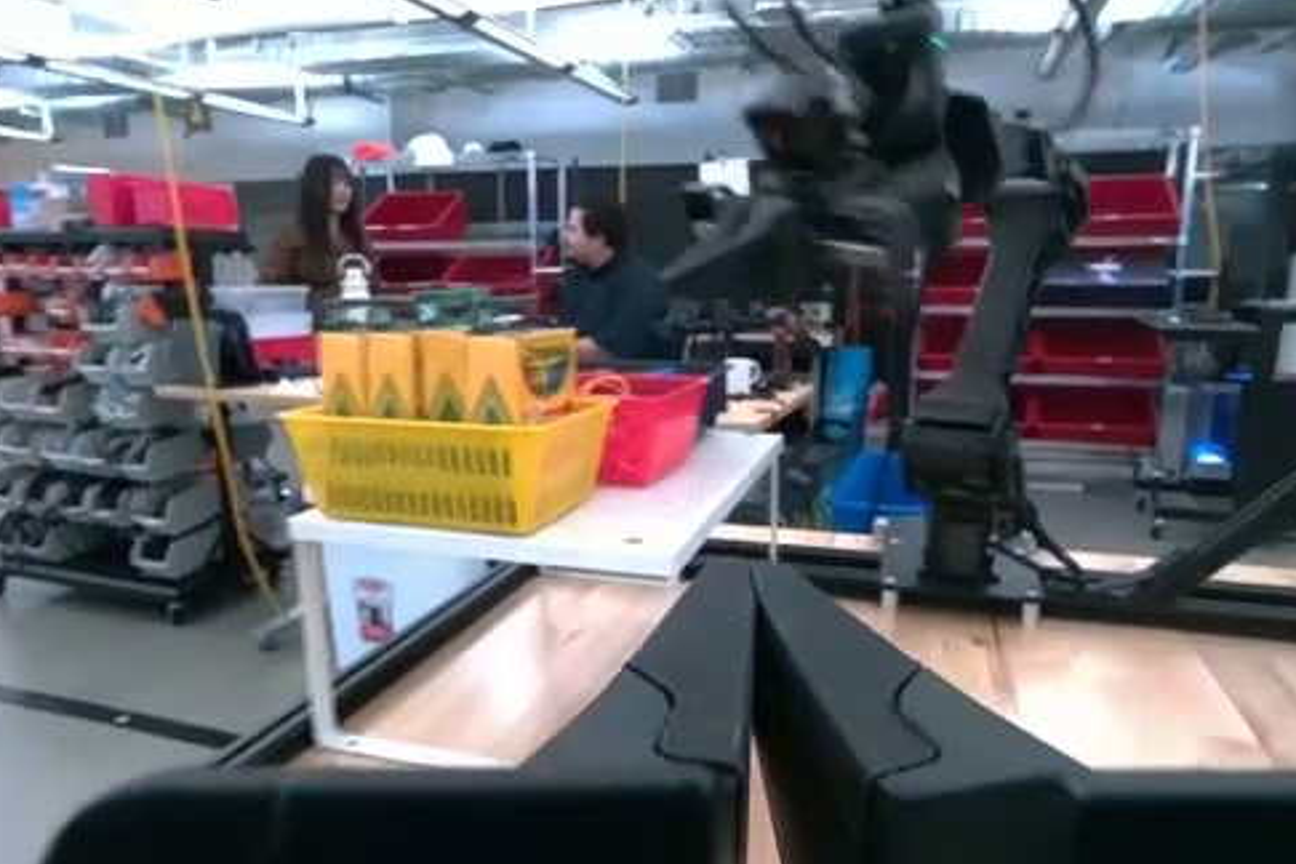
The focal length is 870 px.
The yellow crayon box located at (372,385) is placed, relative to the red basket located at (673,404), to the left in this shot.
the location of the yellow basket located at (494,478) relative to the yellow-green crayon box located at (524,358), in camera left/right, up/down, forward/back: 13 millimetres to the left, 58 millimetres down and 5 millimetres back
